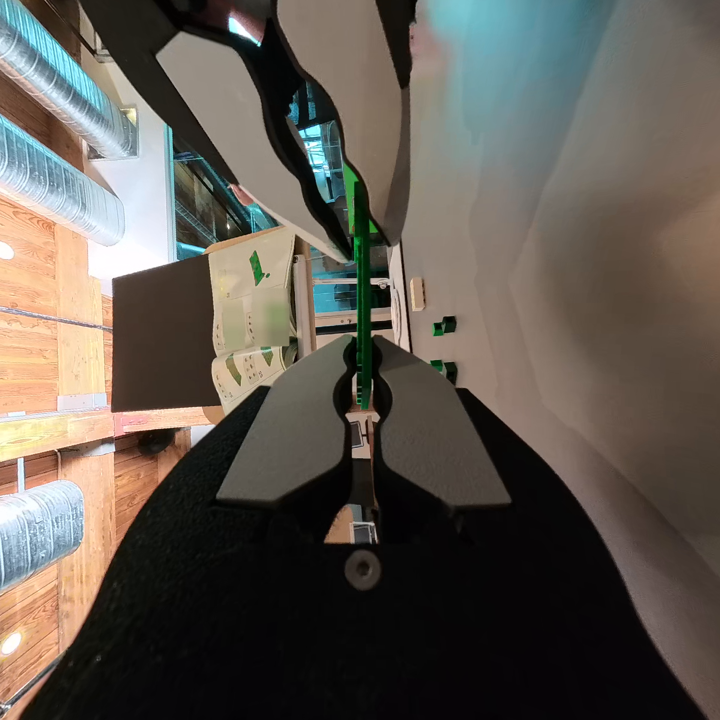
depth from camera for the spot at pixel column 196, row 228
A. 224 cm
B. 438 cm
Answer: B
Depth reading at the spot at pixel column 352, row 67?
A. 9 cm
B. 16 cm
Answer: A
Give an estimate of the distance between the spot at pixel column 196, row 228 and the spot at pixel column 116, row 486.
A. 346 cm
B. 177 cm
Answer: A
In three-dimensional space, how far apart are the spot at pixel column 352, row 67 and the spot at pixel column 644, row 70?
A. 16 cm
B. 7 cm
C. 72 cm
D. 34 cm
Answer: B
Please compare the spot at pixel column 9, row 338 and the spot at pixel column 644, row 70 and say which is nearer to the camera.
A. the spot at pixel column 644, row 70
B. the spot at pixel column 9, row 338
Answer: A
